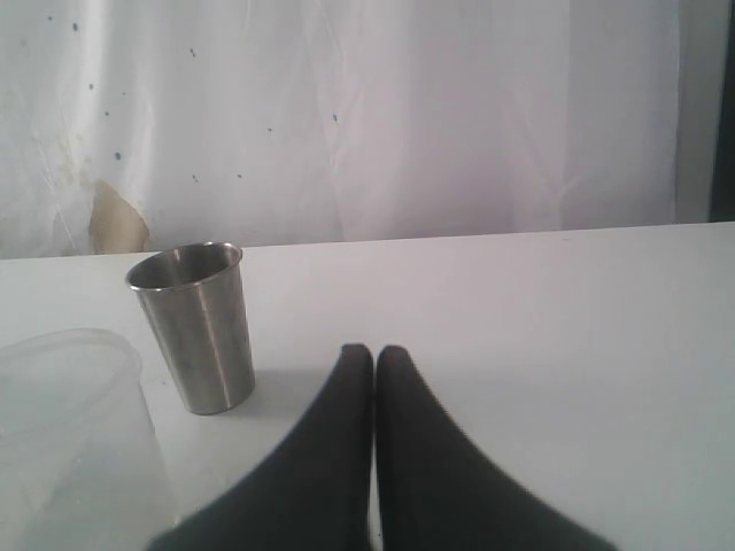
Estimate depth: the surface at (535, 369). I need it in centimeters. 43.4 cm.
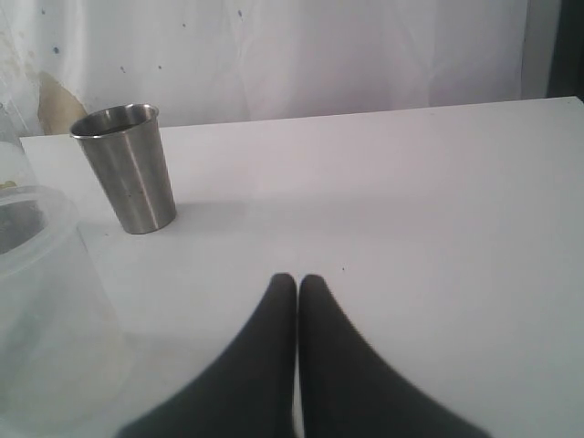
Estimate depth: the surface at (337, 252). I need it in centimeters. 39.3 cm.
